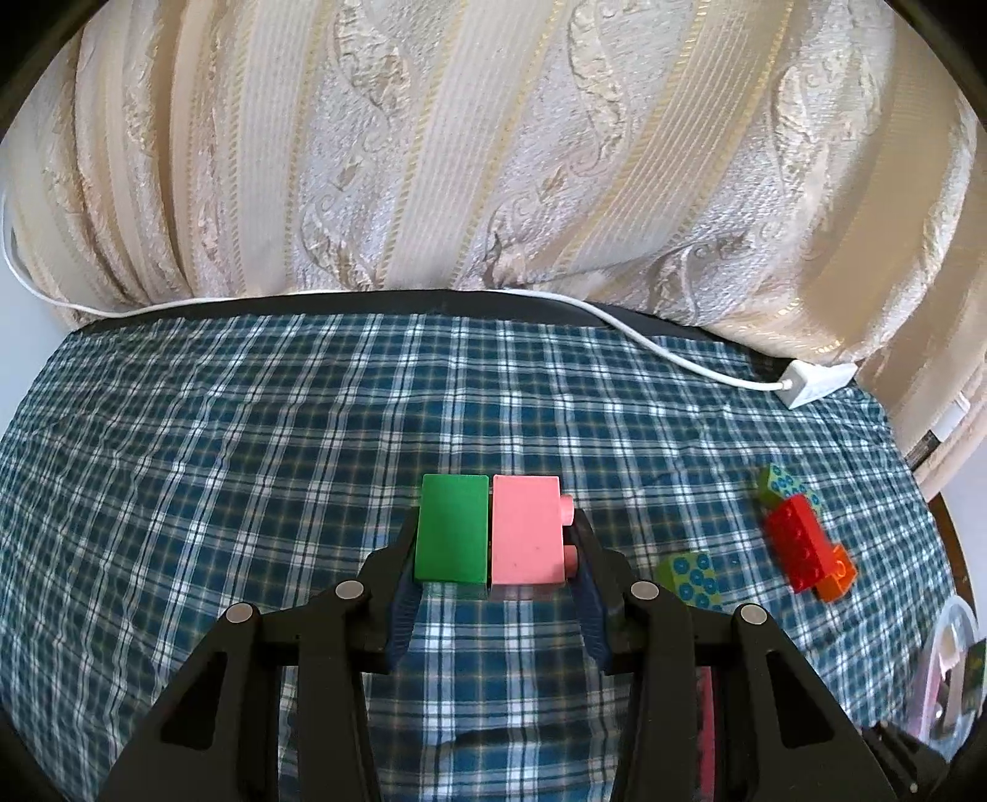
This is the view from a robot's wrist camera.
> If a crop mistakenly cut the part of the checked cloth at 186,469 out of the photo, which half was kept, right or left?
Right
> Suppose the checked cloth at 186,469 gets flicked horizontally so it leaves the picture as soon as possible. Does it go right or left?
Left
